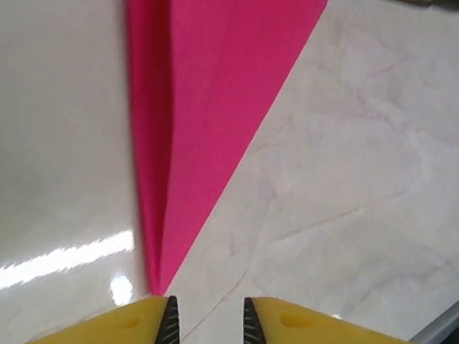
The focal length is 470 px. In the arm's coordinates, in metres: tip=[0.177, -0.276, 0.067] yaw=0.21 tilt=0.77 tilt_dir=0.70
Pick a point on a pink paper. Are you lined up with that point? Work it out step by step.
Pink paper: pixel (222, 19)
Spot straight below the gripper: (89, 252)
Error right in the picture ≈ 0.046 m
Error up in the picture ≈ 0.069 m
Picture right, in the arm's axes = (cos(yaw), sin(yaw)) = (cos(0.21), sin(0.21)) = (0.978, 0.208)
Picture up, in the arm's axes = (-sin(yaw), cos(yaw)) = (-0.208, 0.978)
Move = error right * picture right + error up * picture up = 0.046 * (0.978, 0.208) + 0.069 * (-0.208, 0.978) = (0.031, 0.077) m
New position = tip + move = (0.177, -0.276) + (0.031, 0.077) = (0.208, -0.199) m
Length of the move = sqrt(0.031^2 + 0.077^2) = 0.083 m
Lined up (within 0.02 m)? 0.083 >= 0.02, so no
